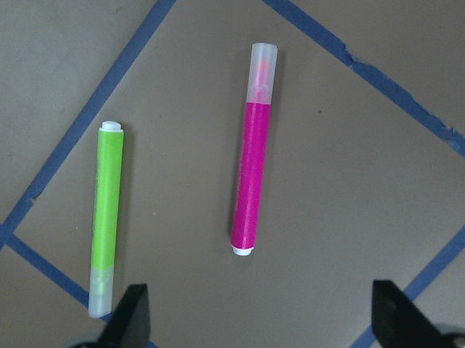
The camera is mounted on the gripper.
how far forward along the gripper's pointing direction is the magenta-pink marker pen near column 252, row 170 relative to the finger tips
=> 6.8 centimetres
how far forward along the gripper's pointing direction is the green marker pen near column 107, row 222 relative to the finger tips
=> 7.9 centimetres
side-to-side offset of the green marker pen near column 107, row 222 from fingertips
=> left 9.2 centimetres
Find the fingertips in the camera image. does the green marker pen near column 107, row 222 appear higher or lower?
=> higher
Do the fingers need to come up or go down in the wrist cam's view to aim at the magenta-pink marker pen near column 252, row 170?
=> up
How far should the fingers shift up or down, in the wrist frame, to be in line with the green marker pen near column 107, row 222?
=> up 0.8 centimetres
